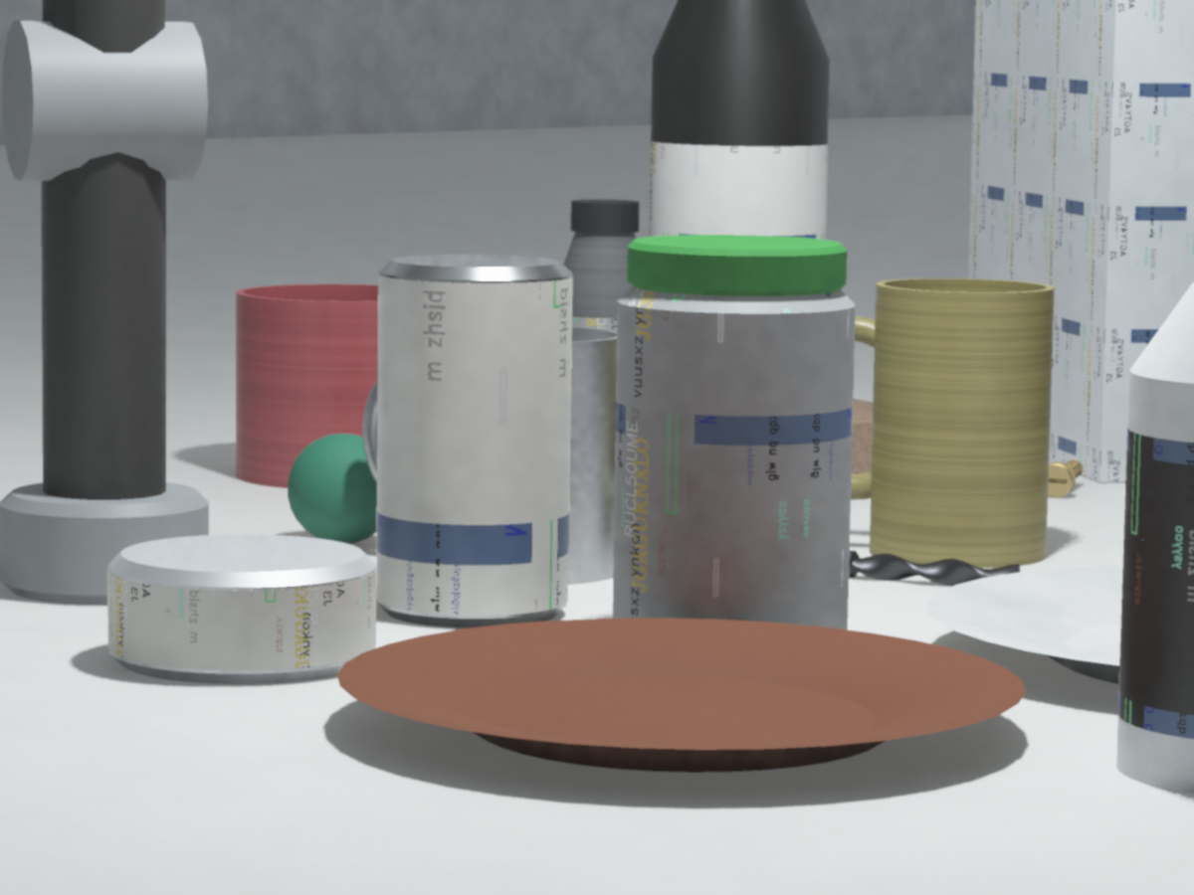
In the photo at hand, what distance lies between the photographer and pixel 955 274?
9.092 ft

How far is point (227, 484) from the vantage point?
5.098ft

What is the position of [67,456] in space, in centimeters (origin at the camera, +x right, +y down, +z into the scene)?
(-18.5, 0.3, 125.8)

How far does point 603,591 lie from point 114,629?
0.225 metres

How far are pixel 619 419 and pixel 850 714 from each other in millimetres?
160

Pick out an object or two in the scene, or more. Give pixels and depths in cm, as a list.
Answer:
- bolt [1063, 477]: 154.7 cm
- can [474, 439]: 120.3 cm

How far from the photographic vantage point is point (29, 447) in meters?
1.666

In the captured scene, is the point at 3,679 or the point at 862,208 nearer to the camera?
the point at 3,679

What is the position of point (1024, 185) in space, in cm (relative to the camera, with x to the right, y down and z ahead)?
(20.0, -12.3, 169.0)

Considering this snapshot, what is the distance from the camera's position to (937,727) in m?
0.991

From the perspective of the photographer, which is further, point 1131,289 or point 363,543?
point 1131,289

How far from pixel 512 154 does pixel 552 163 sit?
22.9 centimetres

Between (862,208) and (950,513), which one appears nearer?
(950,513)

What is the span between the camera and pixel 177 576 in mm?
1110

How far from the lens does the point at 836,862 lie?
2.939 ft

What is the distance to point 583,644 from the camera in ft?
3.695

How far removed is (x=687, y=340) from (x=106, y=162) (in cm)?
22.9

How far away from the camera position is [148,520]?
4.096ft
